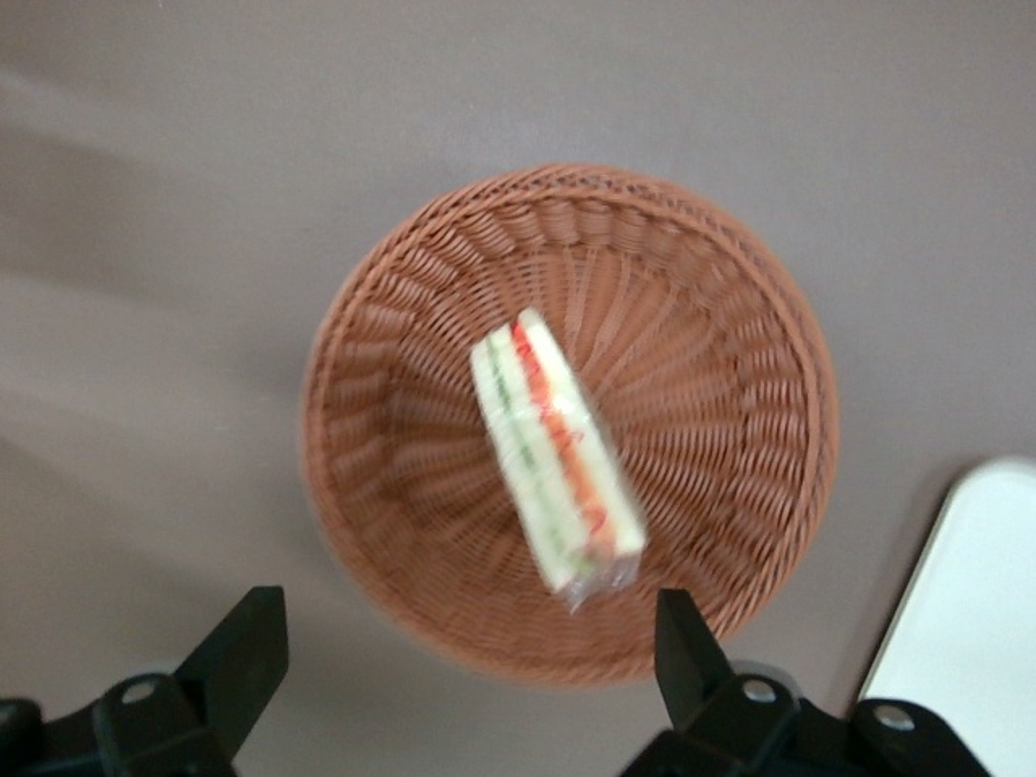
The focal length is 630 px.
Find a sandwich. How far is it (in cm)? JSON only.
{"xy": [559, 449], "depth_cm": 30.1}
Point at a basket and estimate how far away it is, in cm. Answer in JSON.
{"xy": [713, 275], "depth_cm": 34.3}
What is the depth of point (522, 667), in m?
0.370
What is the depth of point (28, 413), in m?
0.412
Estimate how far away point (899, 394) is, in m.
0.386
